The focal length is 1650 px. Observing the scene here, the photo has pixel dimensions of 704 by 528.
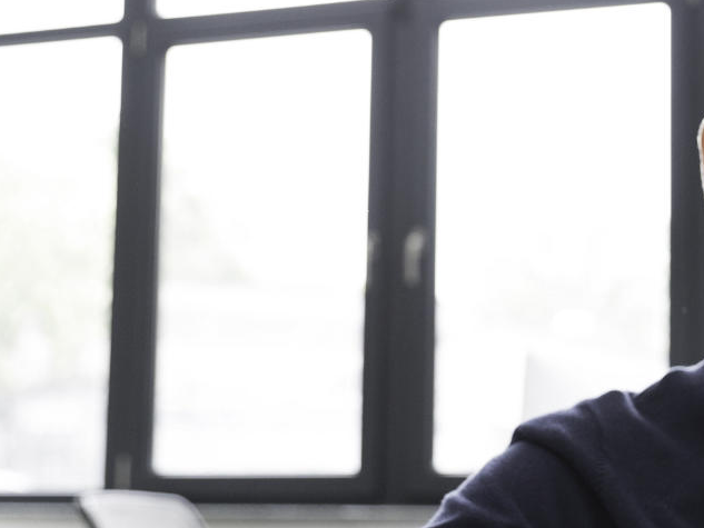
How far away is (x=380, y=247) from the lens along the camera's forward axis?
13.5 ft

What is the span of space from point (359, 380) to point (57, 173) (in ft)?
3.40

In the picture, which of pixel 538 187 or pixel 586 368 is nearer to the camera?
pixel 586 368

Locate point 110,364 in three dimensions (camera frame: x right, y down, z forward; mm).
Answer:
(-611, 258, 4366)

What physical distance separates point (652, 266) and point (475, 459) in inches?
25.3

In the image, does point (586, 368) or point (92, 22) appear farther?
point (92, 22)

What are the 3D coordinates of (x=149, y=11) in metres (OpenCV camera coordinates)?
(-0.52, -0.66, 4.47)

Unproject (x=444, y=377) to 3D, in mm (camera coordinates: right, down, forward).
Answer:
(226, 278, 4053)

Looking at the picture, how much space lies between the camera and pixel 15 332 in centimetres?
456

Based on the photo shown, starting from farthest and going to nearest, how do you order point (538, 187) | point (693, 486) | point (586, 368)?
point (538, 187), point (586, 368), point (693, 486)

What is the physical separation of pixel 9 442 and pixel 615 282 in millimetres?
1714

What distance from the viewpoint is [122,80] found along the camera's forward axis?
4466mm

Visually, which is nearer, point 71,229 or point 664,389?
point 664,389

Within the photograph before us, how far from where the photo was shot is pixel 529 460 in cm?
104

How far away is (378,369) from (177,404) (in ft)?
1.88

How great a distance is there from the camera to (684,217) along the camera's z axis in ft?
12.4

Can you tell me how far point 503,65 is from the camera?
4.11 m

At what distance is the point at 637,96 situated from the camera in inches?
154

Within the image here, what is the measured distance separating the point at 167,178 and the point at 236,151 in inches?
7.8

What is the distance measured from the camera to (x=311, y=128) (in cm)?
427

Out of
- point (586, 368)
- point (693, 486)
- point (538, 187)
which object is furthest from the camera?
point (538, 187)

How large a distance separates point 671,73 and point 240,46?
1171mm

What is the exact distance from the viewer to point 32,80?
4.64 meters
